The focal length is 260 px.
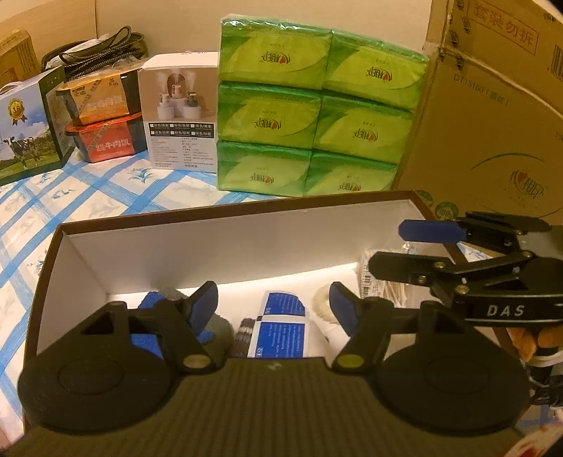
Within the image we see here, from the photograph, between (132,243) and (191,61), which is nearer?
(132,243)

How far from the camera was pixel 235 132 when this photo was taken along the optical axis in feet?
1.096

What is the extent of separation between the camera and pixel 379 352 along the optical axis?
6.2cm

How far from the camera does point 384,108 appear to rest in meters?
0.297

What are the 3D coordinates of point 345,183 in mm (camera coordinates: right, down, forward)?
(104, -58, 375)

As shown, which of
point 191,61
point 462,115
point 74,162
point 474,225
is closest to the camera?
point 474,225

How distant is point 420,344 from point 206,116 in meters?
0.375

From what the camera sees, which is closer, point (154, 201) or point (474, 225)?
point (474, 225)

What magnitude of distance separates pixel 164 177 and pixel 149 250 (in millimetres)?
227

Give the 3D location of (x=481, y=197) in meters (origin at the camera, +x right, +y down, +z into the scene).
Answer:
(0.305, -0.037, 0.297)

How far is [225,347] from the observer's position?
20.2 cm

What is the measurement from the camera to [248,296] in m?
0.273

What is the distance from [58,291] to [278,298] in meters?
0.210

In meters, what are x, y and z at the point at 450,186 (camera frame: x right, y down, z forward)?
(0.256, -0.053, 0.318)

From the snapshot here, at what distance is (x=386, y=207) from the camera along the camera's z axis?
24.6cm

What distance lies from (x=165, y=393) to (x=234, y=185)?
357 mm

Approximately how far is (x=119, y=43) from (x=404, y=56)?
3.768ft

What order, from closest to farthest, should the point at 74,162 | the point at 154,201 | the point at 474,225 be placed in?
the point at 474,225, the point at 154,201, the point at 74,162

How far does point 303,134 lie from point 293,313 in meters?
0.225

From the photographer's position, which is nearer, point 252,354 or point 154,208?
point 252,354

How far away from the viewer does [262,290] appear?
0.281 meters

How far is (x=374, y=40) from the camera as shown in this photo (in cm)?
24.7

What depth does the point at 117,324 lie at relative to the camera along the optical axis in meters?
0.071
